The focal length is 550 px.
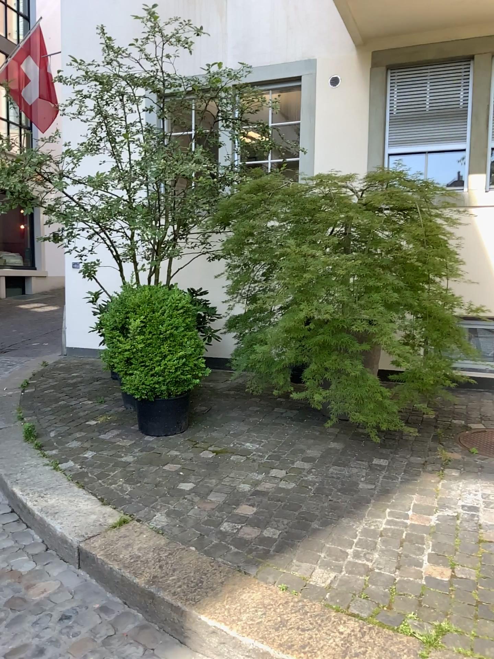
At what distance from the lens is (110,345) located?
3812 mm

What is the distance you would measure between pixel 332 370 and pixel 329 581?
5.74ft

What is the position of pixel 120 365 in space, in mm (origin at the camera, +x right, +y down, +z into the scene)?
(-879, 263, 3795)

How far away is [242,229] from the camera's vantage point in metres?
3.79

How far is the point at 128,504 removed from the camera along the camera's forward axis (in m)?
2.83

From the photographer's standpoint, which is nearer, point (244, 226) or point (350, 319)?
point (350, 319)

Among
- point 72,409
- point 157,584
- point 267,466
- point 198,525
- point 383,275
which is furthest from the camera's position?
point 72,409

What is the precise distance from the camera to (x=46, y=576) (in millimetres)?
2406

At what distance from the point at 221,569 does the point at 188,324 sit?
6.61ft

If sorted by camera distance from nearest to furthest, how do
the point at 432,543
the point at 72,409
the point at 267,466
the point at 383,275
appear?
the point at 432,543 < the point at 267,466 < the point at 383,275 < the point at 72,409

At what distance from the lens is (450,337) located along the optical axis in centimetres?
373

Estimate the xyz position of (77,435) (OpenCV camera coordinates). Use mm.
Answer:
(-1211, 762, 3889)

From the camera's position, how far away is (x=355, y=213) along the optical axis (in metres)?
3.52

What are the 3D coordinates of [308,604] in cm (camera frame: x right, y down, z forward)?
(23, 103, 204)

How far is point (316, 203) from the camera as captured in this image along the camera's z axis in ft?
11.9

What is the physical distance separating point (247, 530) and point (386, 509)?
2.36 feet

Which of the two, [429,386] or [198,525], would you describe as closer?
[198,525]

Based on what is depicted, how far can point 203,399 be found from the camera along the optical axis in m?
4.77

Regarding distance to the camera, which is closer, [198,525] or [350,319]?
[198,525]

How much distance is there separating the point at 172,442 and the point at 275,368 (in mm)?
909

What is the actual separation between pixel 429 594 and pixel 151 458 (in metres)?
1.90

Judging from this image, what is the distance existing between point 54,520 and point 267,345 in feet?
5.98

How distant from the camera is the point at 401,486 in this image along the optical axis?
9.91 ft
